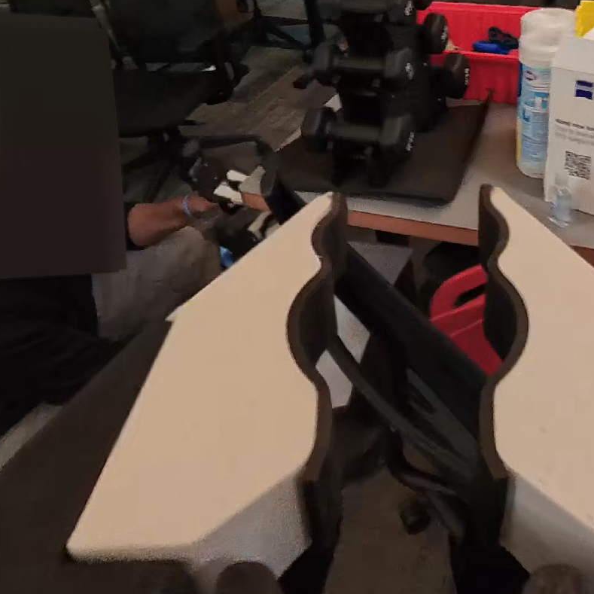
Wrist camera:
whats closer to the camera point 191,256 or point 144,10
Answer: Point 191,256.
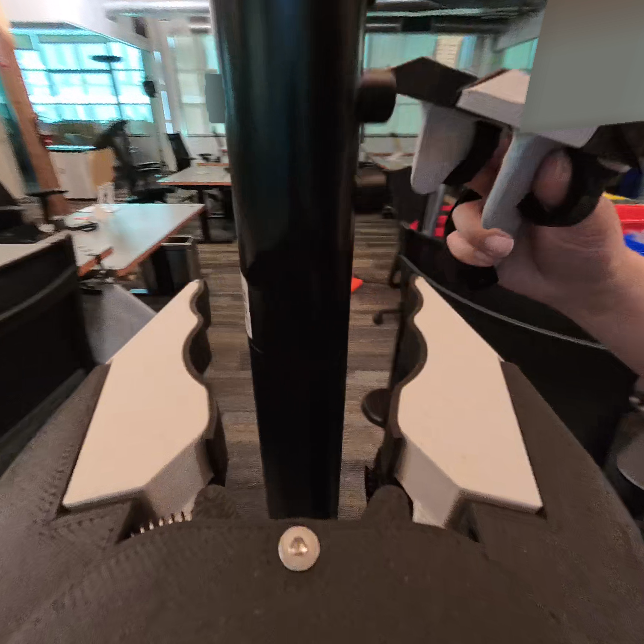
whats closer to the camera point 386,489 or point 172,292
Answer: Point 386,489.
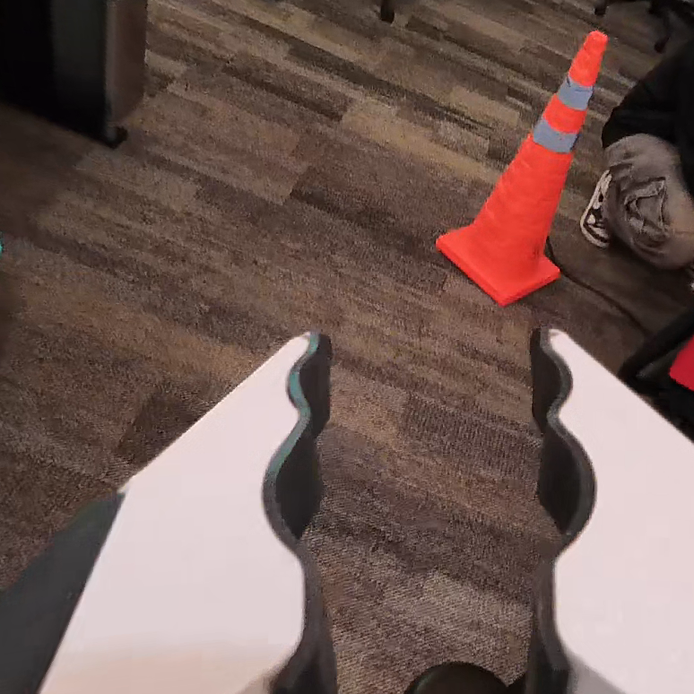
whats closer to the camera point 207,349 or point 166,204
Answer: Point 207,349.
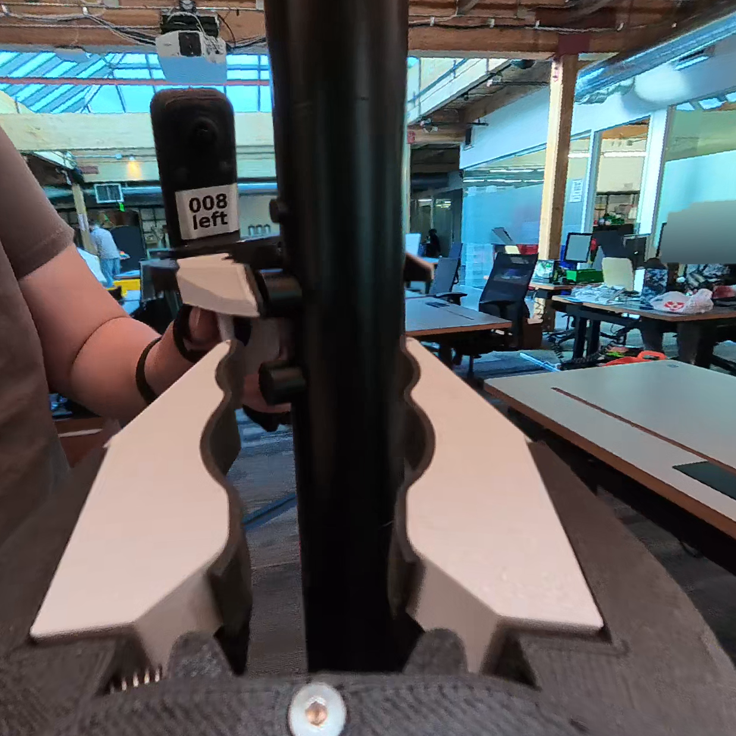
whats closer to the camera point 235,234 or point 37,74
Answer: Point 235,234.
